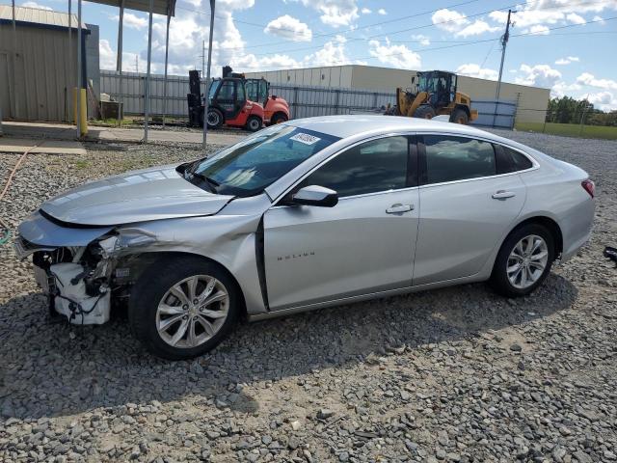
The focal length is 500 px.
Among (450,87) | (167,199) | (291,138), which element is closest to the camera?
(167,199)

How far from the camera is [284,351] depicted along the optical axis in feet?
11.7

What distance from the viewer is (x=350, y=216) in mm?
3592

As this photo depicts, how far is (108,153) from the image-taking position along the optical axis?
38.0 feet

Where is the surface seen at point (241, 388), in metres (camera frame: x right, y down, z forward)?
(-0.42, 0.97, 3.13)

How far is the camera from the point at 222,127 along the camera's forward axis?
22.6 metres

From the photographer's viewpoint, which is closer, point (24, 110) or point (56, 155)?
point (56, 155)

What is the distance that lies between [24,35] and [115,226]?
17.1 m

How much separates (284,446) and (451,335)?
1829 mm

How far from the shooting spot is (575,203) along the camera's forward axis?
4.63 metres

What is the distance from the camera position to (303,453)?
2.62 m

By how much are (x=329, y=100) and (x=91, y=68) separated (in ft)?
57.3

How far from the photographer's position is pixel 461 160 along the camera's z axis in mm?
4203

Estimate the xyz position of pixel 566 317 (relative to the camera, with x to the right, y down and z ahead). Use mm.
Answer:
(2230, 746, 4363)

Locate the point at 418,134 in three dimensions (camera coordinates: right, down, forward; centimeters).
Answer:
(89, -78, 407)

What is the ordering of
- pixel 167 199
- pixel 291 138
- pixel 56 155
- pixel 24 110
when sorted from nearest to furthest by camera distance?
1. pixel 167 199
2. pixel 291 138
3. pixel 56 155
4. pixel 24 110

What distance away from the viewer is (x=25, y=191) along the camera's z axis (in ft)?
23.4

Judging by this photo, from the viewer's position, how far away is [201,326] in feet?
11.0

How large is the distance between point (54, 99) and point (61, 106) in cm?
30

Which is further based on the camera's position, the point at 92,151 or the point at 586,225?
the point at 92,151

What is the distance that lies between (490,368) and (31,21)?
1864cm

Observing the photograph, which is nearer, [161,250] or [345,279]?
[161,250]

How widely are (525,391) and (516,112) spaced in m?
42.3
